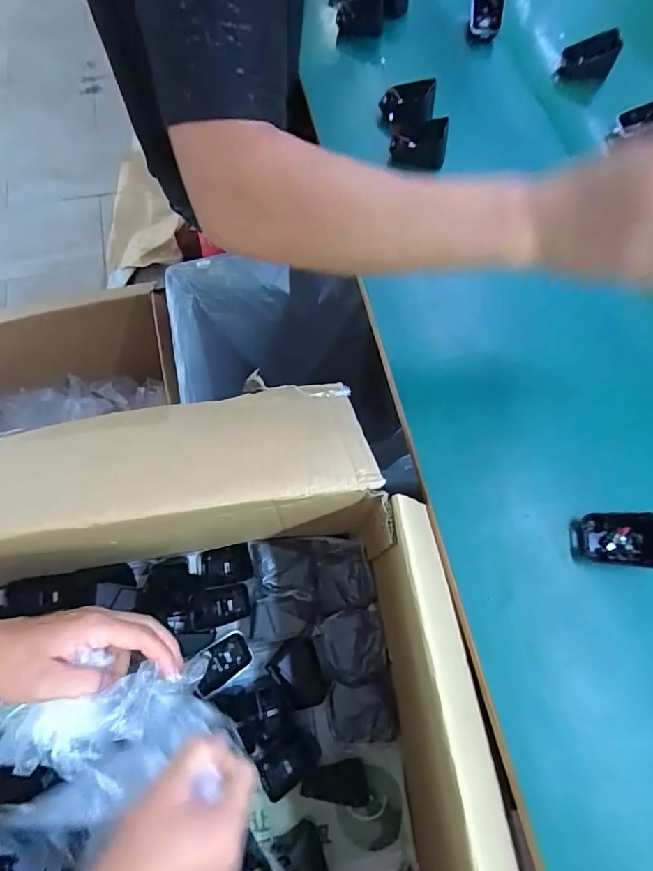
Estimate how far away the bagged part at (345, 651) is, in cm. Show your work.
Opposite edges: (342, 611), (357, 685)
True size: about 8.6 cm
Apparent size = sqrt((357 - 342)^2 + (685 - 611)^2) = 76 px
Focal length: about 440 px
Depth = focal length * true size / apparent size = 440 * 8.6 / 76 = 49.8 cm
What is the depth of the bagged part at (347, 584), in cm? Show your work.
Opposite edges: (325, 540), (325, 618)
True size: about 9.1 cm
Apparent size = 618 - 540 = 78 px
Depth = focal length * true size / apparent size = 440 * 9.1 / 78 = 51.3 cm
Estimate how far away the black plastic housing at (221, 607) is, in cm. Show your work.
Opposite edges: (192, 614), (250, 602)
True size: about 7.1 cm
Apparent size = sqrt((250 - 192)^2 + (614 - 602)^2) = 59 px
Depth = focal length * true size / apparent size = 440 * 7.1 / 59 = 52.9 cm
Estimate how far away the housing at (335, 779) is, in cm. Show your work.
Opposite edges: (301, 786), (369, 786)
True size: about 7.3 cm
Apparent size = 369 - 301 = 68 px
Depth = focal length * true size / apparent size = 440 * 7.3 / 68 = 47.2 cm
